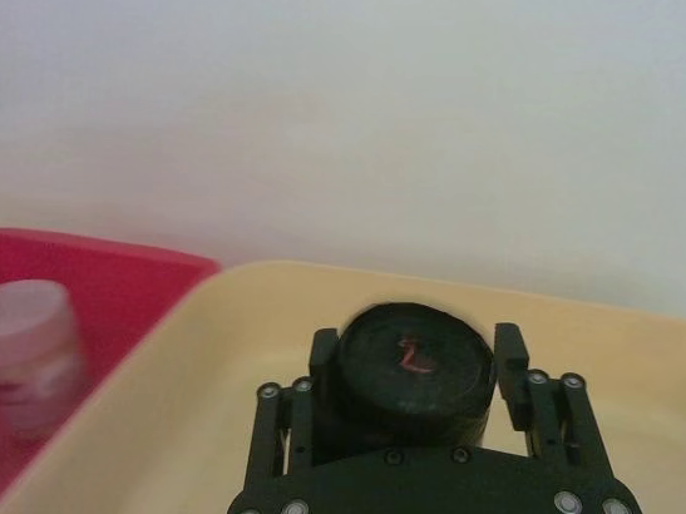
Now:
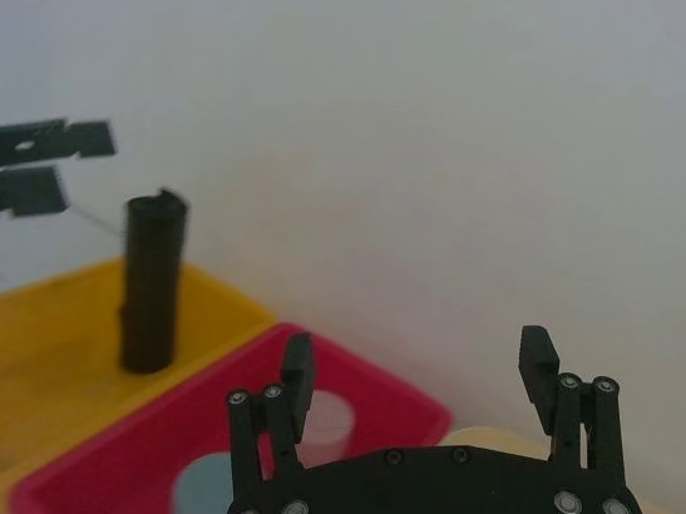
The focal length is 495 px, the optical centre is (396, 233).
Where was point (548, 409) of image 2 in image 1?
on the gripper
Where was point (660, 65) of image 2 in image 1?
out of view
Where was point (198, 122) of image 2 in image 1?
out of view
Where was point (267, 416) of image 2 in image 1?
on the gripper
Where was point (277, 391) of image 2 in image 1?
on the gripper
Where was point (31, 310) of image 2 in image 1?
out of view
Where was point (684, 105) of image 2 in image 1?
out of view
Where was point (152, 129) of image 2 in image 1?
out of view
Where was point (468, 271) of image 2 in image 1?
[270, 95]
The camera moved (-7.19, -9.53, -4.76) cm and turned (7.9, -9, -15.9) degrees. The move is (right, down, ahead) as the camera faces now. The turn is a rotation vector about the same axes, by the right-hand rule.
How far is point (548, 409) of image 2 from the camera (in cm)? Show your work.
Match in image 1: it moves with the camera, so can't triangulate
Depth ≈ 14.5 cm
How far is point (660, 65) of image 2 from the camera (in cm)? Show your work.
Match in image 1: out of view, so can't triangulate
Depth ≈ 32.2 cm
